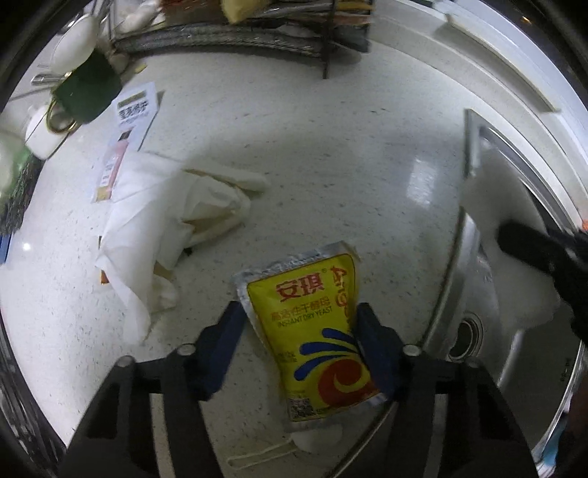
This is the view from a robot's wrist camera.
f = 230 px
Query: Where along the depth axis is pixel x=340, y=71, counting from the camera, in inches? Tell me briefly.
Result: Roughly 5.9in from the viewpoint.
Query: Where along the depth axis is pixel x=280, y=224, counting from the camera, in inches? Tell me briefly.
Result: Roughly 4.7in from the viewpoint.
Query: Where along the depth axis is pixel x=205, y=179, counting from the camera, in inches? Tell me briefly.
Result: Roughly 4.9in from the viewpoint.
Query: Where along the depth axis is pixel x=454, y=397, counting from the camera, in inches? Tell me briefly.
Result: Roughly 2.1in from the viewpoint.
